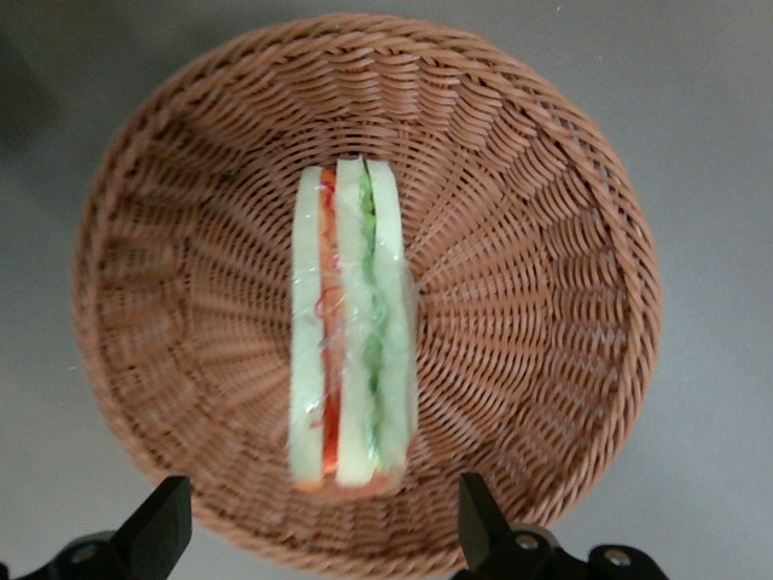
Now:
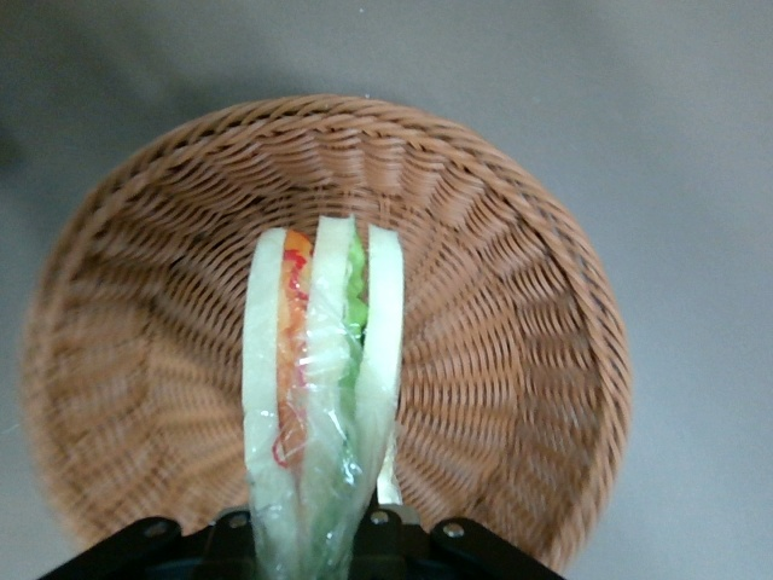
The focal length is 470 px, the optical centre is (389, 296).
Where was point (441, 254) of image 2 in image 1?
[462, 178]
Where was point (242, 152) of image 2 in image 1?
[258, 82]
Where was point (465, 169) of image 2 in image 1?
[480, 82]
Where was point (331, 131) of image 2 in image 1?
[343, 52]
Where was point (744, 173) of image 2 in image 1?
out of view
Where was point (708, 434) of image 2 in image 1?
[746, 353]
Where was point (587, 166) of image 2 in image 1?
[611, 77]
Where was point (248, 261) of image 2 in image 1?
[273, 198]
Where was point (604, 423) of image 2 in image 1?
[632, 336]
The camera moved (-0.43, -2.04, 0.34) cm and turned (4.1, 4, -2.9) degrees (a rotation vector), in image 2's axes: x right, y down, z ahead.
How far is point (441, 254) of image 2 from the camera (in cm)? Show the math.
Same point in image 1: (462, 178)
Lens distortion: small
With the camera's turn undone = (462, 178) rotated by (-4.1, -4, 2.9) degrees = (433, 217)
Disparity in y = 217 - 254 = -37 px
Pixels from centre = 217 - 296 = -79 px
Depth = (focal length · move down - pixels from centre · move ahead) / disparity = (470 · (-2.04) - (-79) · 0.34) / (-37) = (-958.8 - (-26.86)) / (-37) = -931.94 / (-37) = 25.2 cm
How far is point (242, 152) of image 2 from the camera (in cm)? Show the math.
Same point in image 1: (258, 82)
Lens distortion: small
With the camera's turn undone = (258, 82) rotated by (-4.1, -4, 2.9) degrees = (237, 110)
Disparity in y = 110 - 152 = -42 px
Pixels from centre = 110 - 296 = -186 px
Depth = (focal length · move down - pixels from centre · move ahead) / disparity = (470 · (-2.04) - (-186) · 0.34) / (-42) = (-958.8 - (-63.24)) / (-42) = -895.56 / (-42) = 21.3 cm
